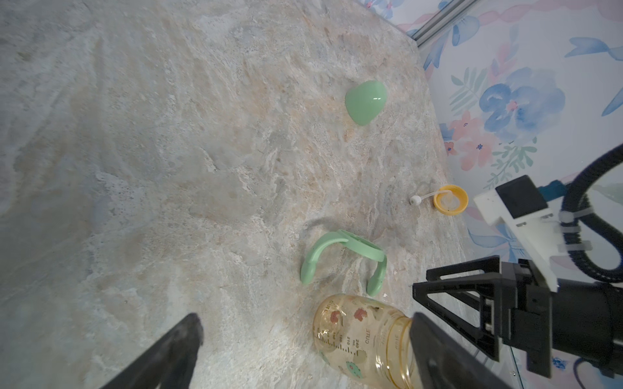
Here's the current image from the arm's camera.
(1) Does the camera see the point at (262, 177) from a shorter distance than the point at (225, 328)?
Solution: no
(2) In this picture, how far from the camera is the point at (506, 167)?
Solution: about 20.9 inches
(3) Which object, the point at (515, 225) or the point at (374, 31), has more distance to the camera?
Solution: the point at (374, 31)
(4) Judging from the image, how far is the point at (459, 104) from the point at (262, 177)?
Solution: about 24.4 inches
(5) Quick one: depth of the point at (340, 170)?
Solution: about 12.8 inches
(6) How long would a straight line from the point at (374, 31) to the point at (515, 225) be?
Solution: about 18.4 inches
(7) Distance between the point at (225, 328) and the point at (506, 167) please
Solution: about 26.7 inches
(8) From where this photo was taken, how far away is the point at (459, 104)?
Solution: about 23.4 inches
